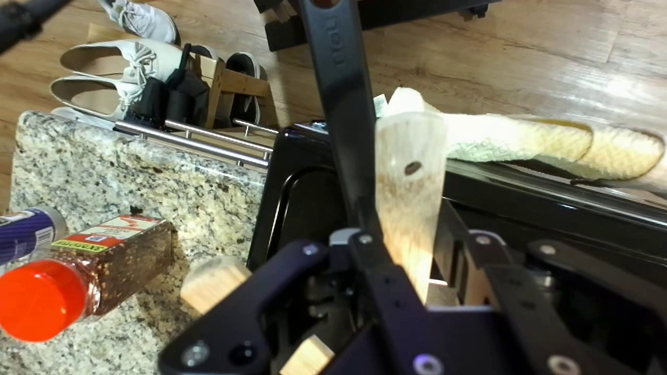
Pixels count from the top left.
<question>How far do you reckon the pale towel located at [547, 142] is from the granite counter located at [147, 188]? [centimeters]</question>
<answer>40.1cm</answer>
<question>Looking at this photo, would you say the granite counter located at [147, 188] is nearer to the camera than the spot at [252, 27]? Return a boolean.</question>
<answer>true</answer>
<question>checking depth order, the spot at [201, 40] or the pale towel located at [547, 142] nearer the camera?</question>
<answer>the pale towel located at [547, 142]</answer>
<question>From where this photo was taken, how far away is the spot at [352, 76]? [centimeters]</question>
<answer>20.8cm</answer>
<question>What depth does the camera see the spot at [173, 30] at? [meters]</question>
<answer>1.151m</answer>
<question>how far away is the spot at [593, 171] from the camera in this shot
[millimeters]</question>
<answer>380mm</answer>
